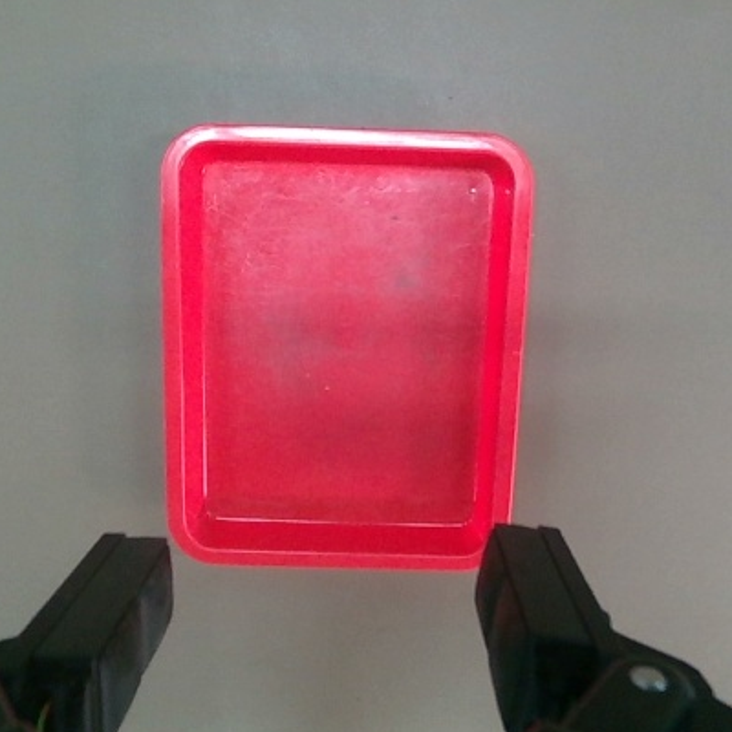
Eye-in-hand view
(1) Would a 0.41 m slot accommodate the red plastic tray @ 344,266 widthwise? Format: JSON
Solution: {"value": true}
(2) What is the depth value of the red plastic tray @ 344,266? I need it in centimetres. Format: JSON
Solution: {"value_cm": 53.9}
